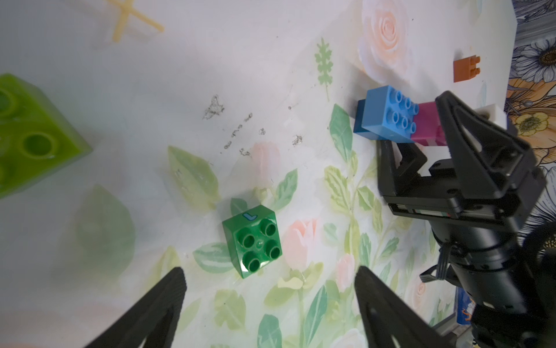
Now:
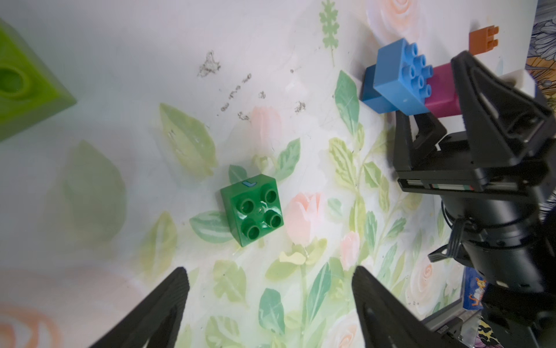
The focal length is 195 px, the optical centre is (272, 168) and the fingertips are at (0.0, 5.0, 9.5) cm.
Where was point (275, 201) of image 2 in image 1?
[274, 233]
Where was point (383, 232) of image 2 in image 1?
[377, 252]
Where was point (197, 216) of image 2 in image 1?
[200, 249]
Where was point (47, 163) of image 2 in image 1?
[62, 208]
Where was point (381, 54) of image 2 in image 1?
[369, 95]
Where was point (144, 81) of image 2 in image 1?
[154, 126]
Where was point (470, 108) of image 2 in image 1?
[454, 142]
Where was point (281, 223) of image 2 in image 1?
[280, 253]
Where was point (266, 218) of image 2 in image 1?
[266, 250]
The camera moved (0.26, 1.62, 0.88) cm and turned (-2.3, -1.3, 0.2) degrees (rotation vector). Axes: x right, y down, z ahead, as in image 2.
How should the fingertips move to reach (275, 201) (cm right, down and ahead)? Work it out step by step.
Match in image 1: (274, 233)
Lens distortion: small
Without the rotation = (274, 233) rotated by (2.3, 1.3, -0.2) degrees = (279, 224)
Parallax in y = 224 - 201 = 23 px
Pixels from centre = 224 - 168 = 56 px
Depth = (focal length * move down - pixels from centre * move ahead) / parallax = (195 * 1.62 - 56 * 0.88) / 23 = (315.9 - 49.28) / 23 = 266.62 / 23 = 11.6 cm
Right of the camera: about 0.2 cm
Down from the camera: about 1.8 cm
From the fingertips = (right, down, depth) - fingertips = (0.2, 1.8, 11.6) - (0.0, 5.0, 9.5) = (0.2, -3.2, 2.1) cm
Would closing now pinch that exact spot? no
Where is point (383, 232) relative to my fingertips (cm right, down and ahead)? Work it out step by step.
Match in image 1: (377, 252)
Lens distortion: small
Without the rotation = (377, 252) rotated by (2.3, 1.3, -0.2) degrees = (381, 243)
Parallax in y = 243 - 232 = 11 px
Pixels from centre = 243 - 168 = 75 px
Depth = (focal length * move down - pixels from centre * move ahead) / parallax = (195 * 1.62 - 75 * 0.88) / 11 = (315.9 - 66) / 11 = 249.9 / 11 = 22.7 cm
Right of the camera: about 13.0 cm
Down from the camera: about 7.0 cm
From the fingertips = (right, down, depth) - fingertips = (13.0, 7.0, 22.7) - (0.0, 5.0, 9.5) = (13.0, 2.0, 13.2) cm
Would closing now pinch that exact spot? no
